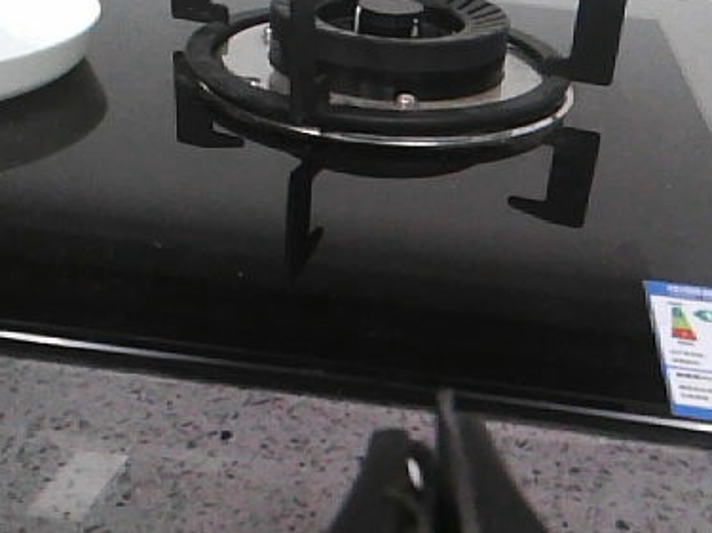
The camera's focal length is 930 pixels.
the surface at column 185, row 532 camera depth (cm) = 20
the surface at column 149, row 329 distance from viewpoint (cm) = 25
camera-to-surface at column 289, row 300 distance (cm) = 27
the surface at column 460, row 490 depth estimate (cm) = 9
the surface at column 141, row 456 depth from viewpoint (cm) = 22
